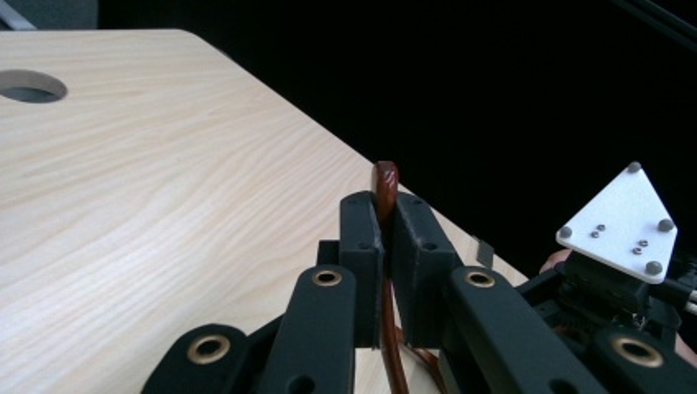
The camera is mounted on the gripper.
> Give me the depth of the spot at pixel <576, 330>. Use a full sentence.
The spot at pixel <576, 330> lies at roughly 23.8 centimeters from the camera.
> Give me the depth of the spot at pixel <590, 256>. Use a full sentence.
The spot at pixel <590, 256> lies at roughly 21.4 centimeters from the camera.
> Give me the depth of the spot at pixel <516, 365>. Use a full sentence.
The spot at pixel <516, 365> lies at roughly 4.9 centimeters from the camera.
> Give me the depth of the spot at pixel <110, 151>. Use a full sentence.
The spot at pixel <110, 151> lies at roughly 29.1 centimeters from the camera.
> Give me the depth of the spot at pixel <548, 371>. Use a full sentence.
The spot at pixel <548, 371> lies at roughly 4.8 centimeters from the camera.
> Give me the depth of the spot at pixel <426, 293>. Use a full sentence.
The spot at pixel <426, 293> lies at roughly 7.9 centimeters from the camera.
